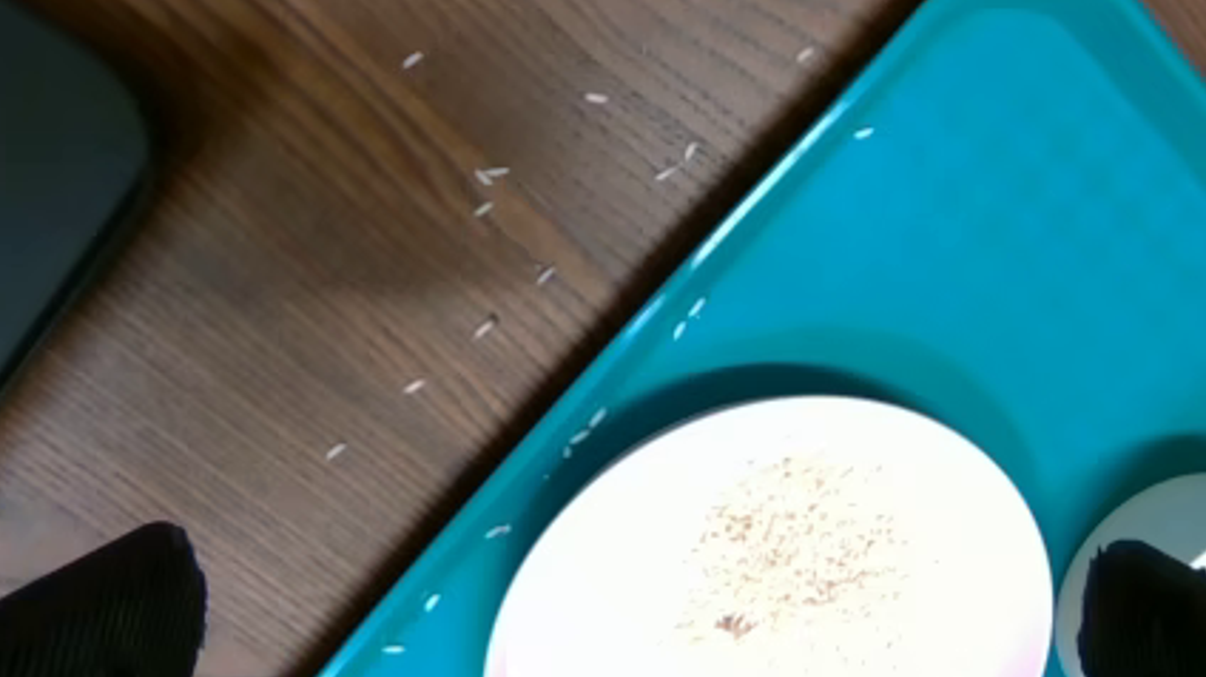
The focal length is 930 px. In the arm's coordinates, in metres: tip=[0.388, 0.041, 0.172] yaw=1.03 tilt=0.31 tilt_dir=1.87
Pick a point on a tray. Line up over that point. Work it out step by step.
Tray: pixel (1025, 257)
Where the gripper would land: (510, 232)
Gap right in the image ≈ 0.163 m
Gap up in the image ≈ -0.012 m
Image right, in the arm's axes = (cos(yaw), sin(yaw)) = (cos(1.03), sin(1.03)) = (0.515, 0.857)
Image up, in the arm's axes = (-sin(yaw), cos(yaw)) = (-0.857, 0.515)
Move = gap right * image right + gap up * image up = 0.163 * (0.515, 0.857) + (-0.012) * (-0.857, 0.515) = (0.094, 0.134) m
New position = tip + move = (0.388, 0.041) + (0.094, 0.134) = (0.482, 0.175) m
Distance to move = sqrt(0.094^2 + 0.134^2) = 0.164 m
Already lined up (within 0.02 m)? 0.164 >= 0.02, so no
